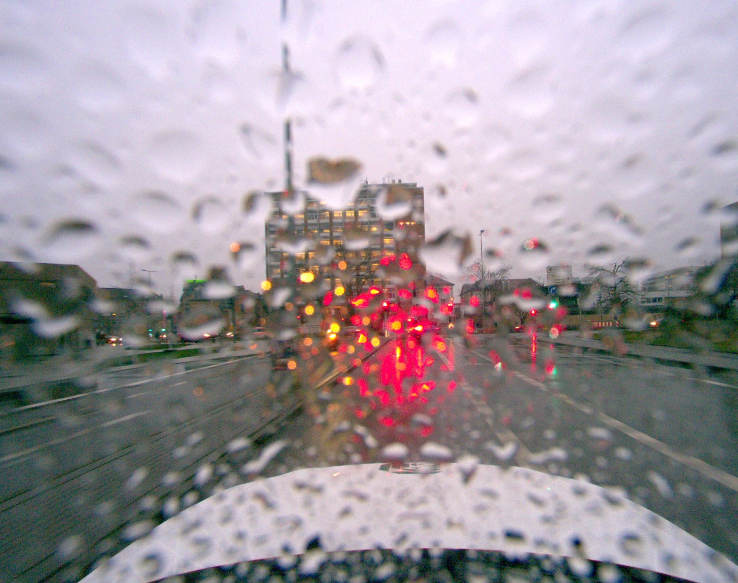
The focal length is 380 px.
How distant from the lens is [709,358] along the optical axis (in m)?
11.6

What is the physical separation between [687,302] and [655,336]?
70.8 m

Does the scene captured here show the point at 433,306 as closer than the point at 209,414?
No

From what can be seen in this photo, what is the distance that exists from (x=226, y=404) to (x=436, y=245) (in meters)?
32.7

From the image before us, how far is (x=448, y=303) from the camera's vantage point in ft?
112

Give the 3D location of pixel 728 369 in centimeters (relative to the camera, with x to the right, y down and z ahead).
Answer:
(1038, 220, 971)

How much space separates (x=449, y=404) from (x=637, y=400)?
2746 centimetres

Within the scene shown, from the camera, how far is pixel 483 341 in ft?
109

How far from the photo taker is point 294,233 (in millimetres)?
8647

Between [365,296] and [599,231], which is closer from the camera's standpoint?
[599,231]

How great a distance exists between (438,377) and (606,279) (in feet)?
52.5

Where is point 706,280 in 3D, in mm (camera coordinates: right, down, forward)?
(60345, -2059, 61605)

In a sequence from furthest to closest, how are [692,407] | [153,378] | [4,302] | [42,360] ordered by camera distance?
[4,302], [42,360], [153,378], [692,407]

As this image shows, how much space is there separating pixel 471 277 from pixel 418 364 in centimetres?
1013

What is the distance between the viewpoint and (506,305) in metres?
26.9

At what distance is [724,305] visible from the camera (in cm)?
5036

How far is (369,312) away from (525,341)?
47.7 ft

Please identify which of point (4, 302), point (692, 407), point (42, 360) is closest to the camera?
point (692, 407)

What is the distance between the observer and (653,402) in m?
6.21

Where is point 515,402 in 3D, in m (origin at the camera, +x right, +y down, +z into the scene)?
(2.79, 2.06, 6.74)

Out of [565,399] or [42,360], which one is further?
[42,360]

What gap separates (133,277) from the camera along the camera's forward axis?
819 inches

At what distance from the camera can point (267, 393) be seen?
25.1ft
